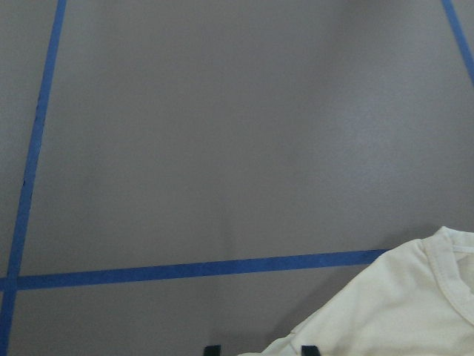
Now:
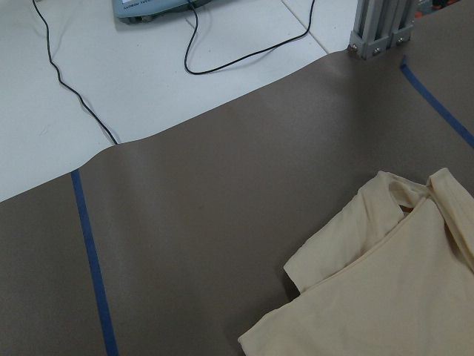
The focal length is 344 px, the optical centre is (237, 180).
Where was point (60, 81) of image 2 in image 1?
out of view
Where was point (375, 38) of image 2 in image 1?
out of view
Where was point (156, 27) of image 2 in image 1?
out of view
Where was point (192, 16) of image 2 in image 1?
out of view
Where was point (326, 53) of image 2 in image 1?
out of view
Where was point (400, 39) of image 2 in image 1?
out of view
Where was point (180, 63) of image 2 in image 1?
out of view
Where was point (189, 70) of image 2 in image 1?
out of view
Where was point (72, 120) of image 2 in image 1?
out of view
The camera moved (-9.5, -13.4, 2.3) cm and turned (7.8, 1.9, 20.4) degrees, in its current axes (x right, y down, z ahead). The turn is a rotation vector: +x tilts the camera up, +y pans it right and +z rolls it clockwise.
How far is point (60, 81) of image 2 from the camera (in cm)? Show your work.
Match in image 1: out of view, so can't triangulate
Depth by eye ≈ 63.6 cm
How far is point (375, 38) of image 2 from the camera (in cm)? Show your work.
Match in image 1: out of view, so can't triangulate
Depth by eye ≈ 39.9 cm
